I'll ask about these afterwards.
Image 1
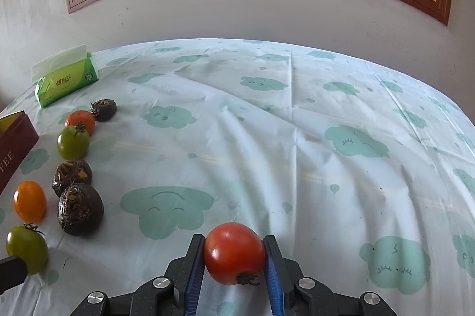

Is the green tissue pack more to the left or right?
left
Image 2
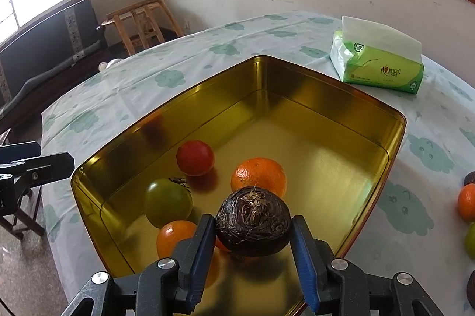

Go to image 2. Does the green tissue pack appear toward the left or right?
right
